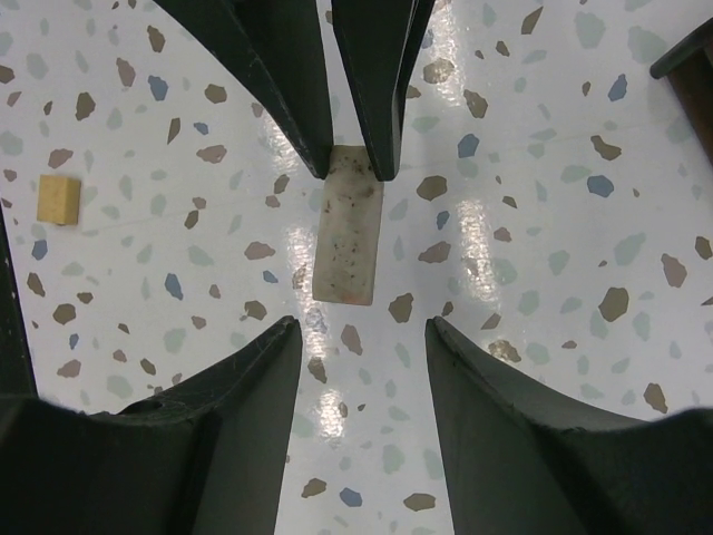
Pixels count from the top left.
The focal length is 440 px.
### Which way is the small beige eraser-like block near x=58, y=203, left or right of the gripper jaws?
It's left for the small beige eraser-like block near x=58, y=203.

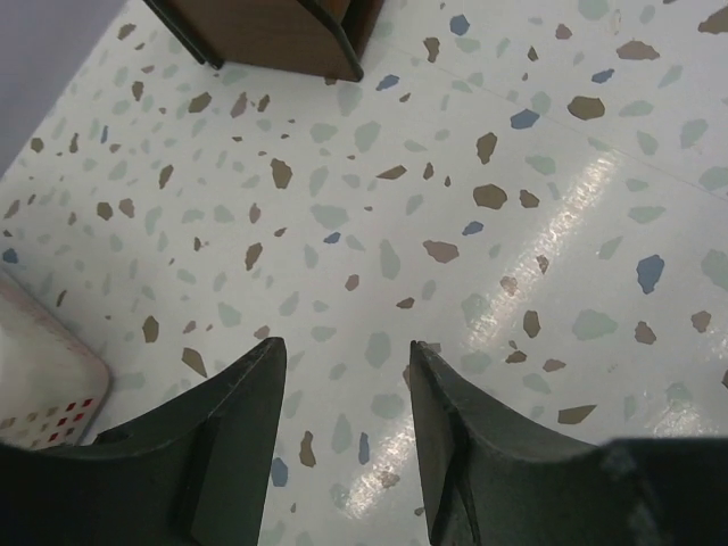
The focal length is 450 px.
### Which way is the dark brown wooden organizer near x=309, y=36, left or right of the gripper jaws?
It's left for the dark brown wooden organizer near x=309, y=36.

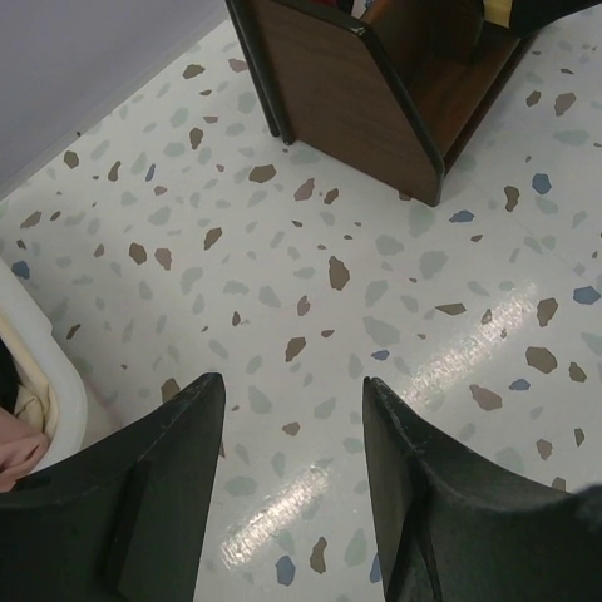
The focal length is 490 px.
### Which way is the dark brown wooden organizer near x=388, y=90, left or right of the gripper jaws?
It's right for the dark brown wooden organizer near x=388, y=90.

